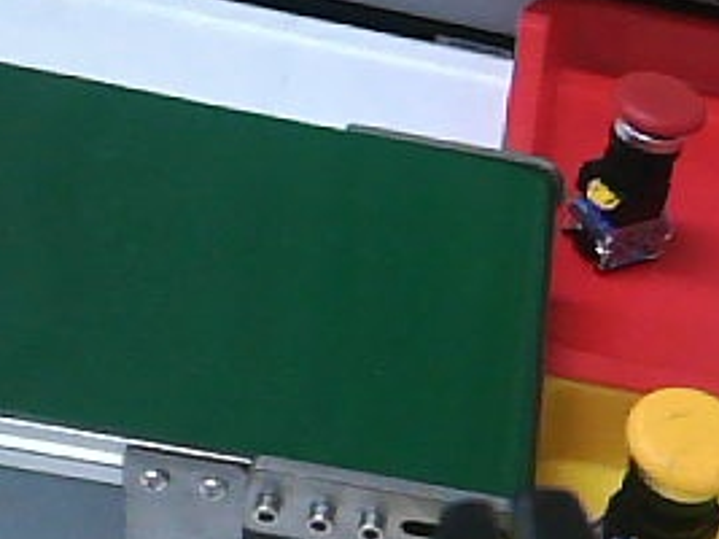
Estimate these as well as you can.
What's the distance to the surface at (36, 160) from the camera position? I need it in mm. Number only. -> 438
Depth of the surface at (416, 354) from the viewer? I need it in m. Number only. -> 0.395
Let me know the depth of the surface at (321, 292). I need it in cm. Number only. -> 40.9
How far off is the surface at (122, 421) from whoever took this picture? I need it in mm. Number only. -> 366
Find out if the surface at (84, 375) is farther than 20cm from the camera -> Yes
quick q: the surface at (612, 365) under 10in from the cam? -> No
